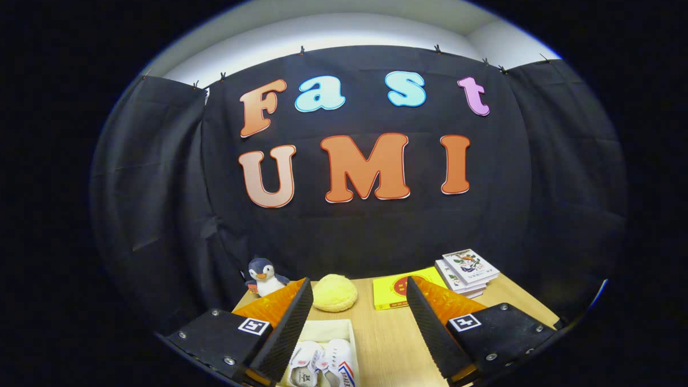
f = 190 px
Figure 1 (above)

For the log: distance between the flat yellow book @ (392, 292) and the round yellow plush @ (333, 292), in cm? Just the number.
20.9
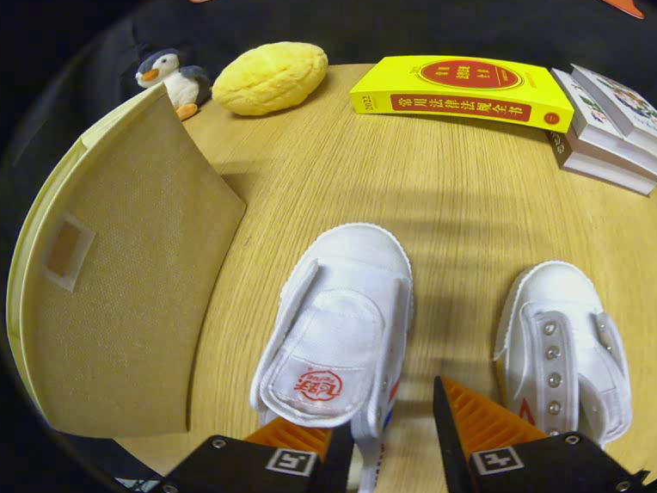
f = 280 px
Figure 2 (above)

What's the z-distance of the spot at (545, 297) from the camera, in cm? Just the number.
12.7
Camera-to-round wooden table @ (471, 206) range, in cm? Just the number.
22.0
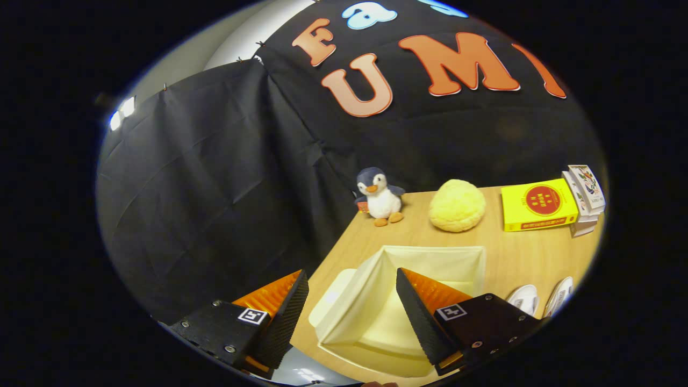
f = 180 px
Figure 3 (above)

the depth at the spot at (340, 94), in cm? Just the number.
61.5
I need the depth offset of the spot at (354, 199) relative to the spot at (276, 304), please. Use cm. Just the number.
98.3
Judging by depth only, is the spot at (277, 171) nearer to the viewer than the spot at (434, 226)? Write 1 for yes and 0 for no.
0
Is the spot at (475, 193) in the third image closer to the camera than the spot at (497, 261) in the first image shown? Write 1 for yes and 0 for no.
1
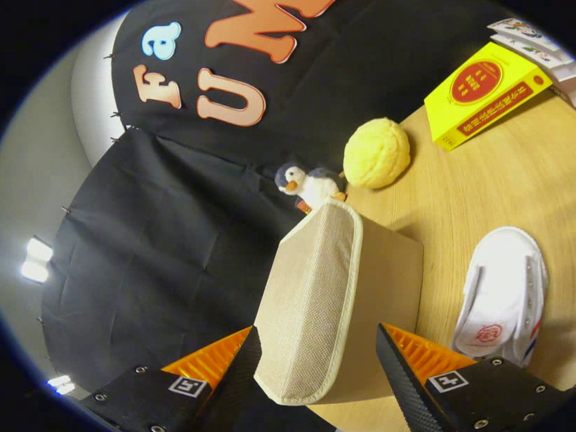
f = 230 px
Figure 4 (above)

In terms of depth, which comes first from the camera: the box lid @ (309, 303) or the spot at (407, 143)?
box lid @ (309, 303)
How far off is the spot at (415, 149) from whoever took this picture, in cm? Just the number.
41.3
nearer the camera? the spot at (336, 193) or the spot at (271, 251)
spot at (336, 193)
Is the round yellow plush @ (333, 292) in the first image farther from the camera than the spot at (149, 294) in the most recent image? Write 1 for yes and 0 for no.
0
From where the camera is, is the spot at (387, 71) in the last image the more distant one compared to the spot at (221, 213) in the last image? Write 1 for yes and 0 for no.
0
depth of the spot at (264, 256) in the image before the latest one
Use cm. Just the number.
76.8
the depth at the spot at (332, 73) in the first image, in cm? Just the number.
66.8
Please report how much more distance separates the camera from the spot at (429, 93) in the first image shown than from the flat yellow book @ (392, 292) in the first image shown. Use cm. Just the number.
9.9
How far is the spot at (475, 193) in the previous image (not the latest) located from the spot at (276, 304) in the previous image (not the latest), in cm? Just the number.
49.2
